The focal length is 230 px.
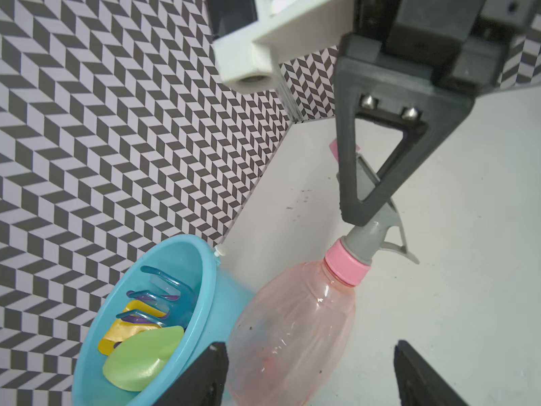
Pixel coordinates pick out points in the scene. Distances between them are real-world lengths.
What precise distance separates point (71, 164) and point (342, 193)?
47.8 cm

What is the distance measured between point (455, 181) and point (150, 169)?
58.0 cm

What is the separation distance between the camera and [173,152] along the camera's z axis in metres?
0.542

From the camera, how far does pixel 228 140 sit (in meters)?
0.641

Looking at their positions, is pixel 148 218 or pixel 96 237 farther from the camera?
pixel 148 218

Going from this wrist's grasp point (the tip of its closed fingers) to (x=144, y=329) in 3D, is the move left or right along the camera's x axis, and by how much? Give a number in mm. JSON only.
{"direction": "left", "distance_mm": 196}

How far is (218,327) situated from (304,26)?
0.296 metres

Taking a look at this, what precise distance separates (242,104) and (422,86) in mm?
624

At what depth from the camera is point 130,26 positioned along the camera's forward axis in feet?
1.522

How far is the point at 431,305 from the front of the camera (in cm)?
27.4

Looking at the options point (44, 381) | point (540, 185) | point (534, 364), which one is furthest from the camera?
point (44, 381)

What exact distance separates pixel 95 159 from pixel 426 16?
1.694ft

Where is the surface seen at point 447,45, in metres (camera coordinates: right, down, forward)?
(0.066, -0.055, 0.080)

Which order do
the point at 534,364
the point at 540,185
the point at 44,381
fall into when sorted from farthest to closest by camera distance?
the point at 44,381 > the point at 540,185 > the point at 534,364

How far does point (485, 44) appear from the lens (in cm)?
8.0

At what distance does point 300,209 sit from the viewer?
496 millimetres

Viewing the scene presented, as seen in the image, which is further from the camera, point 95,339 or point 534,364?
point 95,339

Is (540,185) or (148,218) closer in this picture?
(540,185)

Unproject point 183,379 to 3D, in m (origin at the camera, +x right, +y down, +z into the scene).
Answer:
(-0.026, 0.050, 0.069)

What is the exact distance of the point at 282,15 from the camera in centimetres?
11.9

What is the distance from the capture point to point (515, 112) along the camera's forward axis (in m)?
0.362

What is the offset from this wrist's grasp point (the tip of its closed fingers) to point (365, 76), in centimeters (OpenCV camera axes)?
(3.1, -10.6, 0.5)

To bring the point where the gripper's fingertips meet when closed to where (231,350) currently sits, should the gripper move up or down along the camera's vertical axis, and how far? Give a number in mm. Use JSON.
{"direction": "down", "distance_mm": 48}

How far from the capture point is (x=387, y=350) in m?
0.273

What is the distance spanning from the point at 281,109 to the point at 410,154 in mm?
719

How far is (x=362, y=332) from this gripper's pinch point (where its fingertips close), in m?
0.265

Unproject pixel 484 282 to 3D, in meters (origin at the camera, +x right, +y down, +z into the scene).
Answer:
(0.273, 0.094, 0.258)
